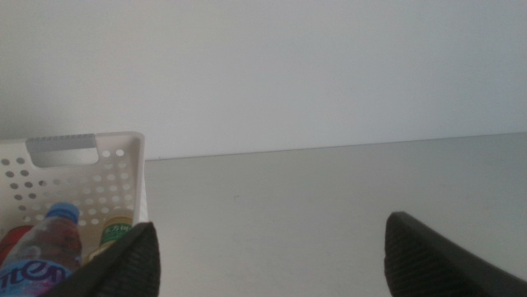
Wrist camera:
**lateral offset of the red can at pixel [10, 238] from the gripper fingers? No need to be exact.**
Left: 29 centimeters

